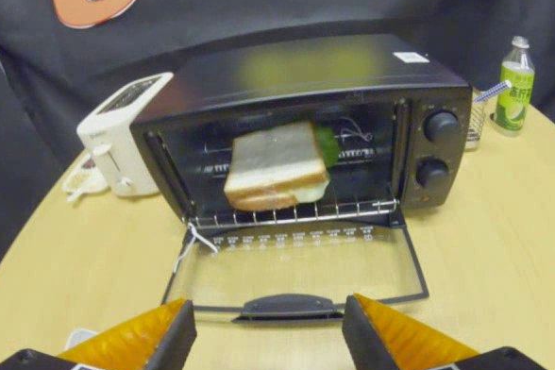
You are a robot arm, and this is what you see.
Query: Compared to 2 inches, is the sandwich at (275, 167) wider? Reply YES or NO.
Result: YES
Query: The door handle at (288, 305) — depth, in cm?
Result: 27.4 centimetres.
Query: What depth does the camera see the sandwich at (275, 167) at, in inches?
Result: 11.5 inches, roughly.
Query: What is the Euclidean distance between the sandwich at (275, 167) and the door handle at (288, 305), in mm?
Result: I'd say 151 millimetres.
